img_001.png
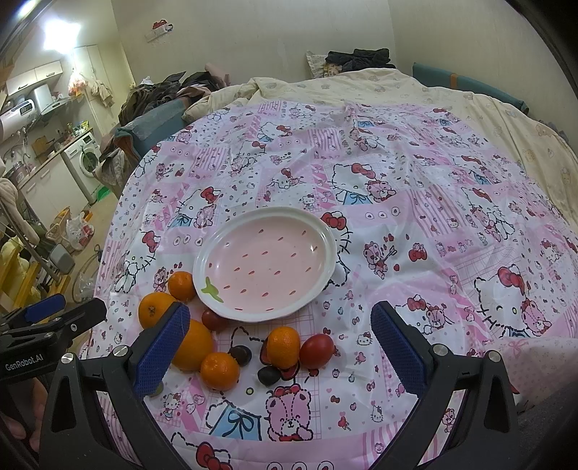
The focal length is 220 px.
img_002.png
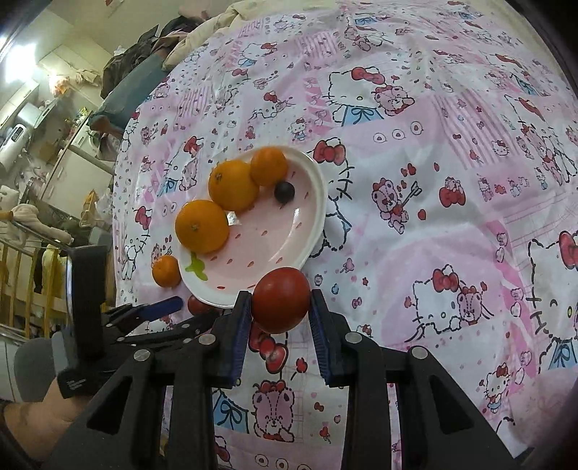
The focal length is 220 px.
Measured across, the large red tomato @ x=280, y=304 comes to 29 millimetres.
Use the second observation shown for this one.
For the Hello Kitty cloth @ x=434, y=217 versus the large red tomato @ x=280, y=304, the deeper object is the Hello Kitty cloth.
